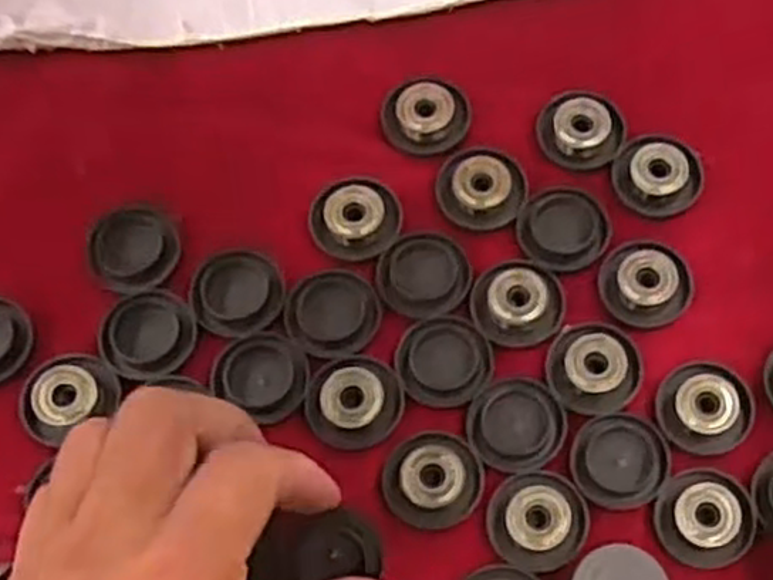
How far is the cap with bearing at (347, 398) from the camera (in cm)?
33.4
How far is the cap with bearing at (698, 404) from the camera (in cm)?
33.5
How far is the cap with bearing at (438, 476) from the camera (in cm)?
32.6
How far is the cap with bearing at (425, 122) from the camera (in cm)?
36.9
